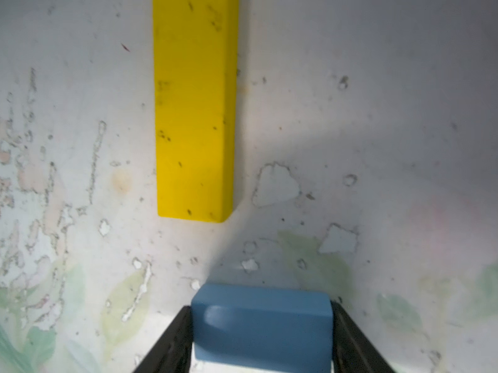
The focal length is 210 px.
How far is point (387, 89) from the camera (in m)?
0.078
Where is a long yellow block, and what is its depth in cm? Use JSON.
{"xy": [194, 26], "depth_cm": 7.4}
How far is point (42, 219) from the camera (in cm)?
12.0
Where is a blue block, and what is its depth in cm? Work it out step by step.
Location: (263, 328)
Opposite edges: (193, 323), (332, 334)
Apparent size = √((332 - 193)² + (334 - 323)²) = 139 px
Real size ≈ 5.7 cm
Depth = focal length × real size / apparent size = 210 × 5.7 / 139 = 8.6 cm
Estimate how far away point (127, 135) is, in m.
0.102
